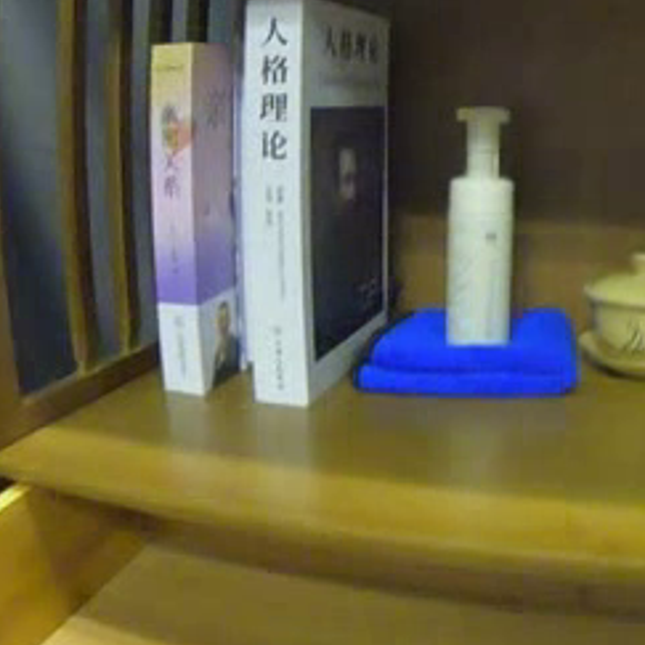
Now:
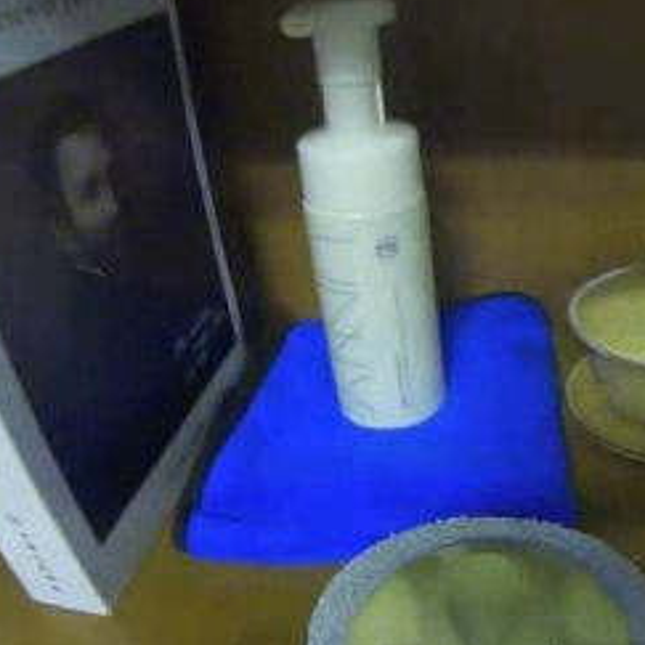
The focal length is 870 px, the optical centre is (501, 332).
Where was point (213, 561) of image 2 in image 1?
[372, 392]
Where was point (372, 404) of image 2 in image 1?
[467, 333]
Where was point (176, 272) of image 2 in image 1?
[367, 246]
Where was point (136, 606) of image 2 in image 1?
[319, 411]
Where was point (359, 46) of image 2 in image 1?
[490, 132]
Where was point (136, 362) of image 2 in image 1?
[343, 286]
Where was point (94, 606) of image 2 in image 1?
[299, 402]
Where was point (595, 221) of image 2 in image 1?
[606, 261]
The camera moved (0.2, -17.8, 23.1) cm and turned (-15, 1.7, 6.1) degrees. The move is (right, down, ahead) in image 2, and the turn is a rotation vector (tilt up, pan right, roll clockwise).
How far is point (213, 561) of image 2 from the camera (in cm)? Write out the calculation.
Match in image 1: (372, 392)
Lens distortion: too large to triangulate
Depth by eye ≈ 28.2 cm
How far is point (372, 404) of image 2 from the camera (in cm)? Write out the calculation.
Match in image 1: (467, 333)
Lens distortion: too large to triangulate
Depth by eye ≈ 31.9 cm
